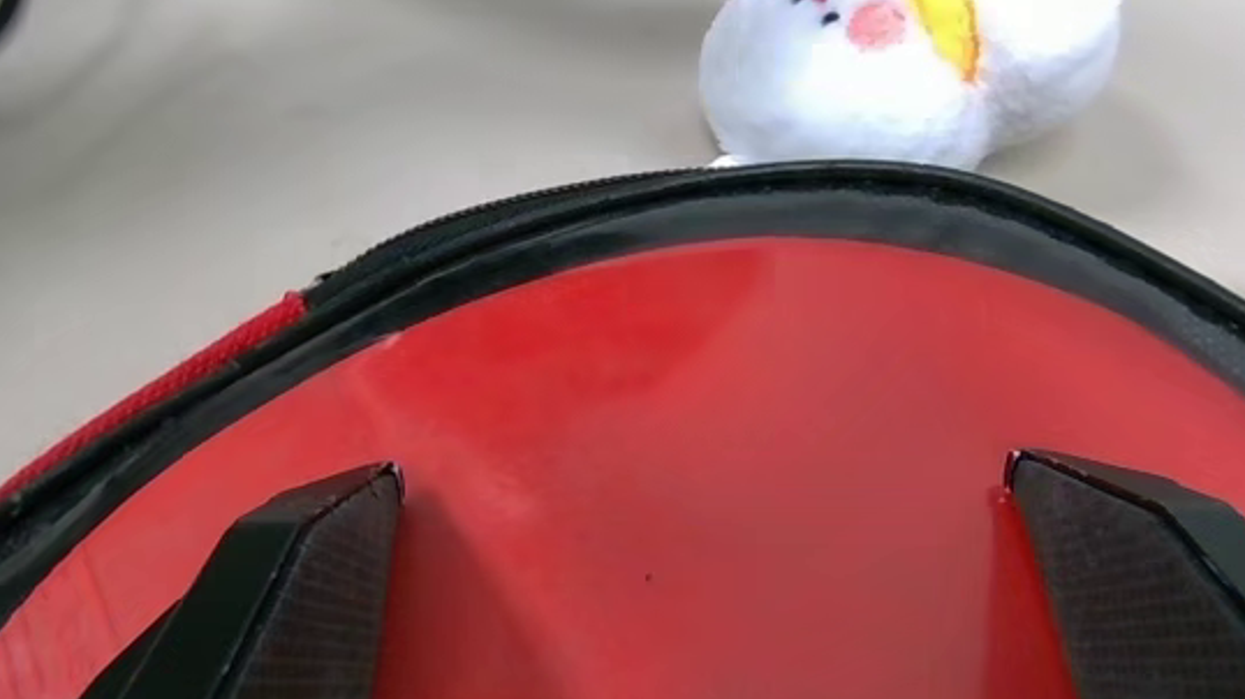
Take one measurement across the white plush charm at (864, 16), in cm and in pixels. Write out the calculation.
Real size ≈ 6.7 cm
Endpoints: (719, 14), (1117, 22)
Size in the image = √((1117 − 719)² + (22 − 14)²) = 398 px
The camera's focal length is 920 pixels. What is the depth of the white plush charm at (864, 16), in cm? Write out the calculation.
Depth = focal length × real size / size in the image = 920 × 6.7 / 398 = 15.5 cm
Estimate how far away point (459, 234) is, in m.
0.124
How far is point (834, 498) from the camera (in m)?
0.104
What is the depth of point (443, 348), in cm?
11.5
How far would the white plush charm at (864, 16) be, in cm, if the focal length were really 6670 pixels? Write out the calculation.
Depth = focal length × real size / size in the image = 6670 × 6.7 / 398 = 112.3 cm
